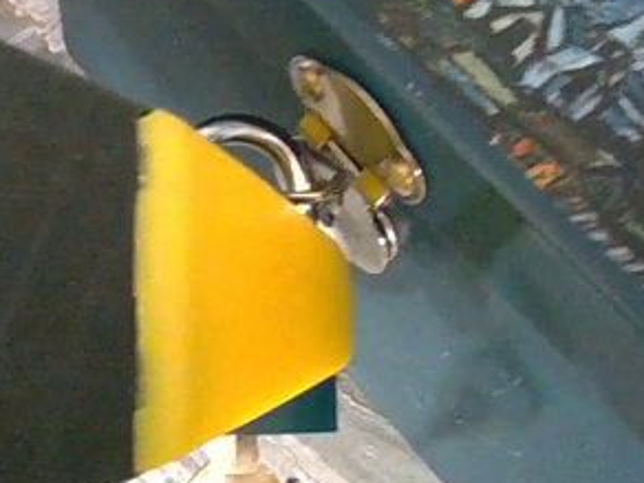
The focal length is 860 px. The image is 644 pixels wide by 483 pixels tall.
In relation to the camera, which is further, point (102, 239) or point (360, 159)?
point (360, 159)

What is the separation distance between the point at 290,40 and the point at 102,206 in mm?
46

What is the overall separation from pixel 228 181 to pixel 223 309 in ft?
0.043

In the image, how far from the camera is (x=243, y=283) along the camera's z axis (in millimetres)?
88

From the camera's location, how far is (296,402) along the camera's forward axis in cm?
10.6

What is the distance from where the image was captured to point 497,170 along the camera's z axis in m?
0.101

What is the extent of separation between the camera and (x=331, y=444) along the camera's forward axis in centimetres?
20.1

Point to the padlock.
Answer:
[296, 406]

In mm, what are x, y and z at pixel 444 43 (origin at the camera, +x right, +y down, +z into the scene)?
(14, -24, 106)

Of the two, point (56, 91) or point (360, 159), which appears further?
point (360, 159)

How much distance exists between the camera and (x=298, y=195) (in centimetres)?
11.9

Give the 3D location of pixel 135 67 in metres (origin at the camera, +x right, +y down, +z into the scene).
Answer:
(-0.037, -0.035, 0.168)

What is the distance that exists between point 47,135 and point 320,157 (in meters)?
0.050

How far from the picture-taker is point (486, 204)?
0.105 metres

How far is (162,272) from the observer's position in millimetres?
79

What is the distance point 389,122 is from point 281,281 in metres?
0.027

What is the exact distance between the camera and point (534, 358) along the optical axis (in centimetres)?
12.0

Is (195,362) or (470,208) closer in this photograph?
(195,362)
